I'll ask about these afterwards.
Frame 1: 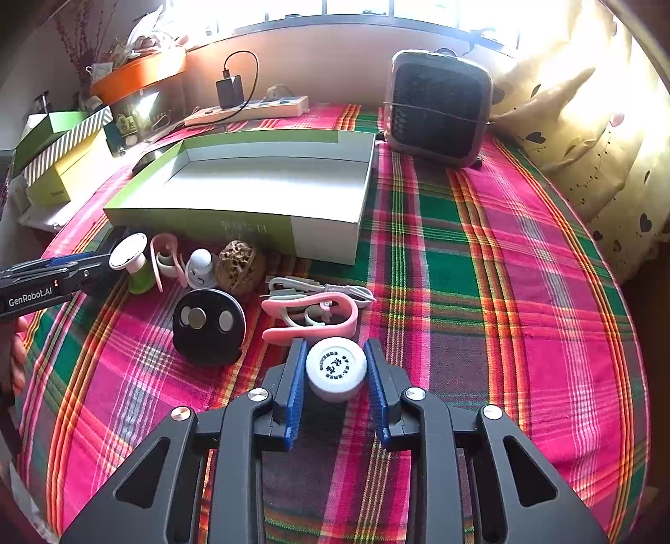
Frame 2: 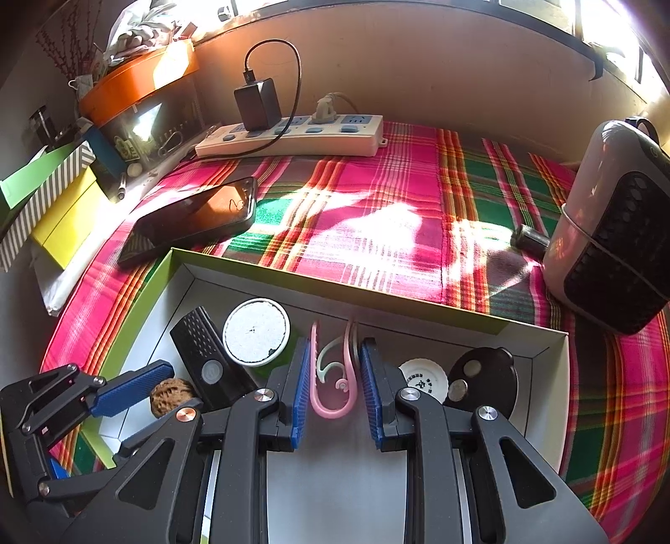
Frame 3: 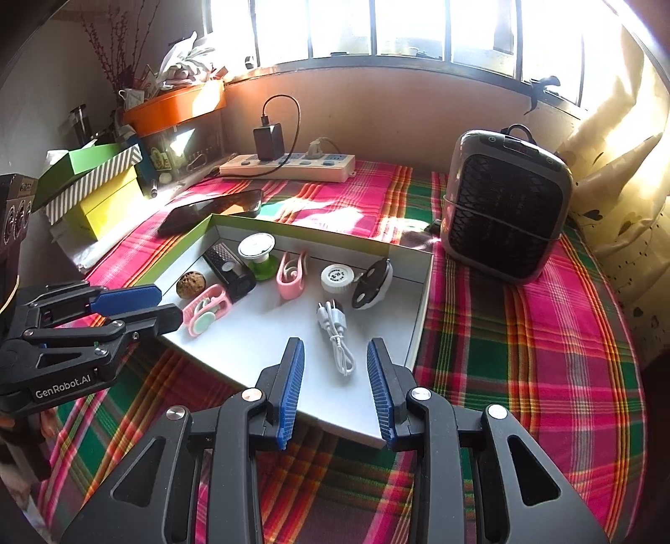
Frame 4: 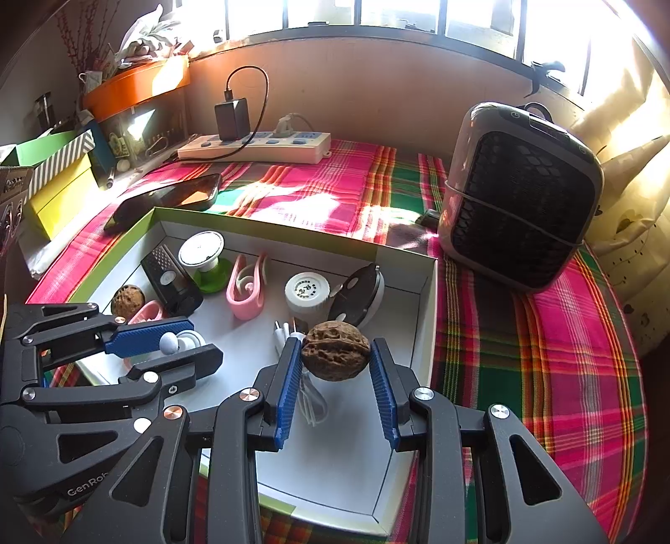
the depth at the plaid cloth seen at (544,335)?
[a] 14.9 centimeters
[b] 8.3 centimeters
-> [a] 14.9 centimeters
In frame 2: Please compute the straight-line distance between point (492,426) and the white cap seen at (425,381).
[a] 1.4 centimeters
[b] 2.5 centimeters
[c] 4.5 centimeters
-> [c] 4.5 centimeters
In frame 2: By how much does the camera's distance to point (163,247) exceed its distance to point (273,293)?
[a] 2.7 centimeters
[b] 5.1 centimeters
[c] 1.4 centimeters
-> [b] 5.1 centimeters
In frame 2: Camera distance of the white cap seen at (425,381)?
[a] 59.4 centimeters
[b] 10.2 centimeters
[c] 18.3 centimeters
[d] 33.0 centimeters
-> [b] 10.2 centimeters
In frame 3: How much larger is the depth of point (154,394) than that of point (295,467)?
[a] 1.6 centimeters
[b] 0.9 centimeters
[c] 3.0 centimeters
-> [c] 3.0 centimeters
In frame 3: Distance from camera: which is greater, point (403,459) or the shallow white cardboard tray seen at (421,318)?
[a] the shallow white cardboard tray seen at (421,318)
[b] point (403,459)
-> [a] the shallow white cardboard tray seen at (421,318)
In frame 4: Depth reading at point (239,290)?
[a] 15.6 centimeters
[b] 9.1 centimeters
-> [a] 15.6 centimeters
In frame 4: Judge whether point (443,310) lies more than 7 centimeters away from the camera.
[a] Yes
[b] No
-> [a] Yes
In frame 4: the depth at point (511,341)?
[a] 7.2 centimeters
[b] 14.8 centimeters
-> [b] 14.8 centimeters
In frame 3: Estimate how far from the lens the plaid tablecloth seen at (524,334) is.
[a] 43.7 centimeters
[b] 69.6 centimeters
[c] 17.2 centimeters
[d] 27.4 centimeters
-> [c] 17.2 centimeters
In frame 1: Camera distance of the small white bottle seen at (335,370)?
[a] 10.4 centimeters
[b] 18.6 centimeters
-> [a] 10.4 centimeters
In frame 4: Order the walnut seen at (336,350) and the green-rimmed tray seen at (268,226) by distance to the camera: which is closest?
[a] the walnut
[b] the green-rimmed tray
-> [a] the walnut
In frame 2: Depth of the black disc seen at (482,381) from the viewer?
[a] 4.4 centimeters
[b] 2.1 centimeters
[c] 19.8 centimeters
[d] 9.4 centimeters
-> [d] 9.4 centimeters
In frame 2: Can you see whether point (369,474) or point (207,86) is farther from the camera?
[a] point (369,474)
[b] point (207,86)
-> [b] point (207,86)
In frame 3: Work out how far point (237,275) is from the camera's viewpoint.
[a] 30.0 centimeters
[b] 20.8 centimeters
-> [b] 20.8 centimeters
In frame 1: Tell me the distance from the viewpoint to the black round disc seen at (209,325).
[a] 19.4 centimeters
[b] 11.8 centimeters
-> [b] 11.8 centimeters
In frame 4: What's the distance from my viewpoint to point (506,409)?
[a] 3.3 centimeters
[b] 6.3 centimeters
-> [b] 6.3 centimeters
